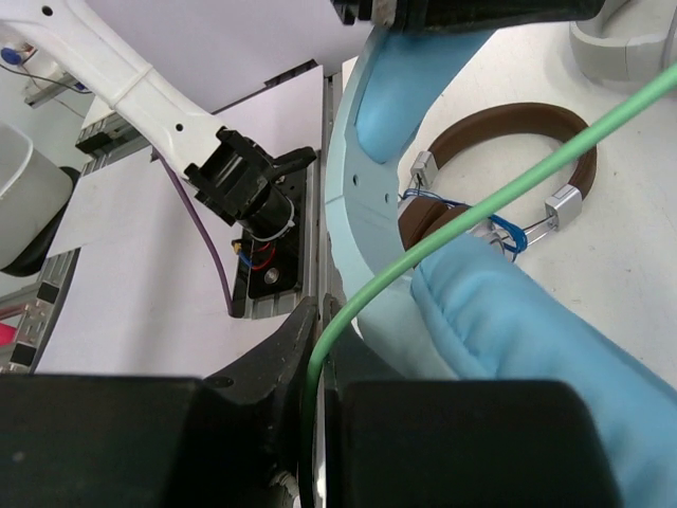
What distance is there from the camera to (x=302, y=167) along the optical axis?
1.645 ft

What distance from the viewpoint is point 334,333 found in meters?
0.10

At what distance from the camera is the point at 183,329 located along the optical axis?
20.88 inches

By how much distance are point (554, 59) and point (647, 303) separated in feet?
0.96

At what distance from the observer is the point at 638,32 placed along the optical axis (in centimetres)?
41.9

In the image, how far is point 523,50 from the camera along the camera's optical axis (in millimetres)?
482

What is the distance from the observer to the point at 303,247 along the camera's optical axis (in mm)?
489

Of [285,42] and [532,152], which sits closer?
[532,152]

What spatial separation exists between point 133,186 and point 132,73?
468mm

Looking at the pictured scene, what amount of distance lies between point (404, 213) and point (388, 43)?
22.5 cm

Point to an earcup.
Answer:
(529, 327)

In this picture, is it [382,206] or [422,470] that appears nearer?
[422,470]

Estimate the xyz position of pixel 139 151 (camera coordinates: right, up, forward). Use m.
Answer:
(-0.403, 0.218, 0.830)

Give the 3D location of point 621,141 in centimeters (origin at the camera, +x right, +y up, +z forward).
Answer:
(25.9, 10.9, 37.5)

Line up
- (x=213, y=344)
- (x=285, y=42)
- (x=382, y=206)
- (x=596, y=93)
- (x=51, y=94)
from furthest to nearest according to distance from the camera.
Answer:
(x=51, y=94)
(x=285, y=42)
(x=213, y=344)
(x=596, y=93)
(x=382, y=206)

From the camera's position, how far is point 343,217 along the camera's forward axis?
0.14 m

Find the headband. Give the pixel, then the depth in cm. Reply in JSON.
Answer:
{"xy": [370, 189], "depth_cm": 15.1}

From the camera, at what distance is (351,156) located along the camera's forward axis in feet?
0.48

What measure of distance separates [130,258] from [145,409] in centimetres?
71.0

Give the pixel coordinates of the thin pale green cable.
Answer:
[509,189]
